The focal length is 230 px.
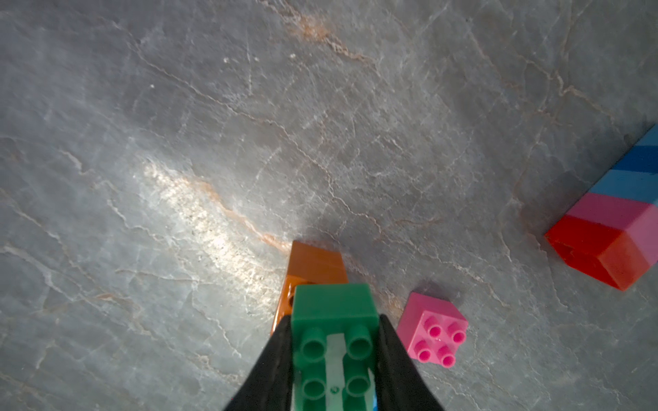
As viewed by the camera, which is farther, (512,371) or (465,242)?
(512,371)

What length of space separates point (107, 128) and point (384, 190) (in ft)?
0.499

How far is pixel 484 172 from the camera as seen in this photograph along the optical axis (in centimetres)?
14.2

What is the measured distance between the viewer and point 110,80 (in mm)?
115

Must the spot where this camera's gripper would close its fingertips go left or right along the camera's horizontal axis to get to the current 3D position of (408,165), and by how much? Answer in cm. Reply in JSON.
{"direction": "right", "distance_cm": 4.6}

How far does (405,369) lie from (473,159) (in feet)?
0.404

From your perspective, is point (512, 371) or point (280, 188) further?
point (512, 371)

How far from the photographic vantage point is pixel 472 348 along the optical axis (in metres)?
0.171

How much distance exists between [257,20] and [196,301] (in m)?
0.153

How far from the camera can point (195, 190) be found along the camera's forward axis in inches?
5.09

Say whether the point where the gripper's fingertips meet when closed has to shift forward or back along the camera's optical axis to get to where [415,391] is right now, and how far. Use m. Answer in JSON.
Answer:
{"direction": "back", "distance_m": 0.043}

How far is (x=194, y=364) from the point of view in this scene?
0.152 metres

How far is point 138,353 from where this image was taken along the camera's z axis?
14.7 cm

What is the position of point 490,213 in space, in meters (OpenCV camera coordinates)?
(0.103, 0.008, 0.149)

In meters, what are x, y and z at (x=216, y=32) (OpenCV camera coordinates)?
(-0.057, -0.077, 0.114)

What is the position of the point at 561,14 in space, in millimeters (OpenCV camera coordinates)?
(128, -96, 127)

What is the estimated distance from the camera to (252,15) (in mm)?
114

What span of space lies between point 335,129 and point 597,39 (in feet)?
0.518

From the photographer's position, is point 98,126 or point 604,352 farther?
point 604,352

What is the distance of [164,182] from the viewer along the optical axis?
12.7 cm

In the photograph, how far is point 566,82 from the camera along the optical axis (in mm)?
135

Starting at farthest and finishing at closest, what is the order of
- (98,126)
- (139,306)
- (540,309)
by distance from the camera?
(540,309), (139,306), (98,126)

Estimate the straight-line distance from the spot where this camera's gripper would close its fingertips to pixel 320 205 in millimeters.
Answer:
64

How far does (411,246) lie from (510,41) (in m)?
0.122

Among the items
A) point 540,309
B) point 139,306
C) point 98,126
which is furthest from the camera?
point 540,309

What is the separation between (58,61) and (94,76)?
1.6 centimetres

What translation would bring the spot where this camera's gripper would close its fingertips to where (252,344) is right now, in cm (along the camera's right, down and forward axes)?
(-5.3, 3.9, 5.7)
